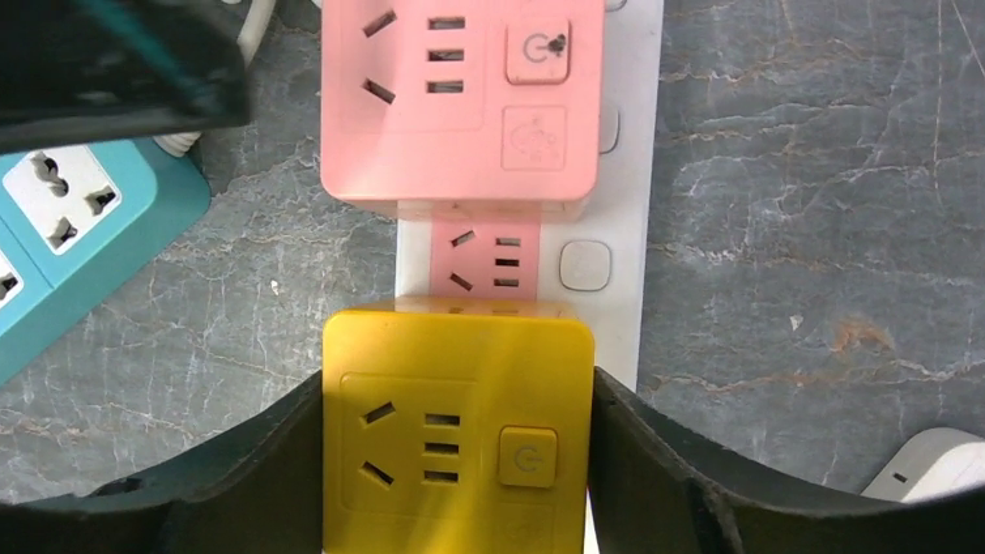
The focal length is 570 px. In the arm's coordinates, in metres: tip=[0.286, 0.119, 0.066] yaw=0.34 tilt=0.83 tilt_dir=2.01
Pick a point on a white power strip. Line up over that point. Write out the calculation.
White power strip: pixel (593, 247)
Spot straight below the gripper: (460, 378)
Offset right in the image ≈ 0.037 m
Offset up in the image ≈ 0.037 m
Image right, in the arm's axes = (cos(yaw), sin(yaw)) = (cos(0.34), sin(0.34)) = (0.943, 0.333)
Image up, in the arm's axes = (-sin(yaw), cos(yaw)) = (-0.333, 0.943)
Move = offset right · image right + offset up · image up = 0.037 · (0.943, 0.333) + 0.037 · (-0.333, 0.943) = (0.023, 0.047) m
Target = tip + move = (0.286, 0.119) + (0.023, 0.047) = (0.309, 0.166) m
Distance to move = √(0.023² + 0.047²) = 0.052 m
Already lined up (within 0.02 m)? 0.052 ≥ 0.02, so no
